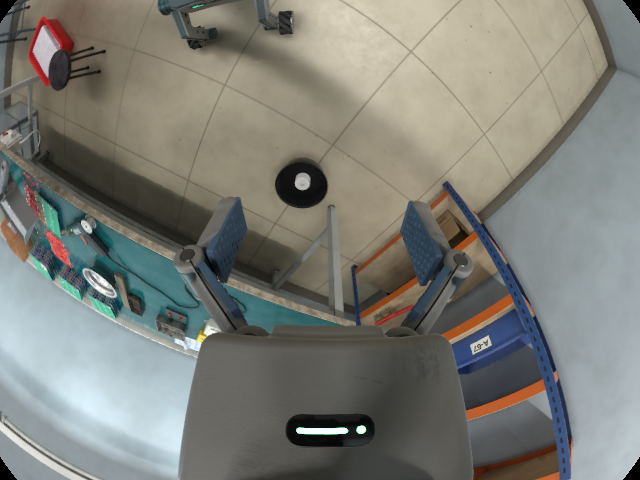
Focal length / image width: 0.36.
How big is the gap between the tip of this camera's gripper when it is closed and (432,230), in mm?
61

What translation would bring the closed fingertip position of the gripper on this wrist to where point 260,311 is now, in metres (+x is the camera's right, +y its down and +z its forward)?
(-0.188, 0.238, 0.551)

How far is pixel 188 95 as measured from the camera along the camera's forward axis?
2.794ft

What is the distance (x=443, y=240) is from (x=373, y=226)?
135.1 centimetres

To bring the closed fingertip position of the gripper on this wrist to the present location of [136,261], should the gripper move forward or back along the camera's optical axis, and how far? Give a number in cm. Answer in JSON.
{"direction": "forward", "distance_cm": 40.5}

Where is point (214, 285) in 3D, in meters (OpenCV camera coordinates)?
(-0.040, 0.017, 0.082)

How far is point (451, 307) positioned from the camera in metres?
1.25

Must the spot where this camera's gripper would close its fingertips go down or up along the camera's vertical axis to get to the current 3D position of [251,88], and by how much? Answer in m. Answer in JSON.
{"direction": "up", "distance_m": 0.667}

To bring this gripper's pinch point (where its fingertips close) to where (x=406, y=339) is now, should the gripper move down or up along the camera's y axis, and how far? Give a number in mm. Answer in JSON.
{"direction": "down", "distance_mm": 42}

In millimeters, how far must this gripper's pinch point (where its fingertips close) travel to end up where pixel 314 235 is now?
1344

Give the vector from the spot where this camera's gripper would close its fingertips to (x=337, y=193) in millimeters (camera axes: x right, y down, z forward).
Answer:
(94, -240, 1128)

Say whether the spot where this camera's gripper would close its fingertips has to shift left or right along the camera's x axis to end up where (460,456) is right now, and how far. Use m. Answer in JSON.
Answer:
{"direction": "right", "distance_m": 0.029}

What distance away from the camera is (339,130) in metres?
1.02

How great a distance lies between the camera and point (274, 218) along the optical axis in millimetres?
1386

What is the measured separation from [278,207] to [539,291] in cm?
152.3

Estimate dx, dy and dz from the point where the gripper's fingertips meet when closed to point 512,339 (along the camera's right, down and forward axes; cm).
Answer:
(70.2, 38.0, 45.7)

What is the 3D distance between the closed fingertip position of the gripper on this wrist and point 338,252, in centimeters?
93.0

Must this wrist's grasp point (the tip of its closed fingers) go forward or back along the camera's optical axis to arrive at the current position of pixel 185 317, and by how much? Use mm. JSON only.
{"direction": "forward", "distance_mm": 600}

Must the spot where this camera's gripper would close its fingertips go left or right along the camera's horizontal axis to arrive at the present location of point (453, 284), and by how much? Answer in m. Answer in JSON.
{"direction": "right", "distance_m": 0.057}

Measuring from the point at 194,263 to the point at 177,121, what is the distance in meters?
1.25
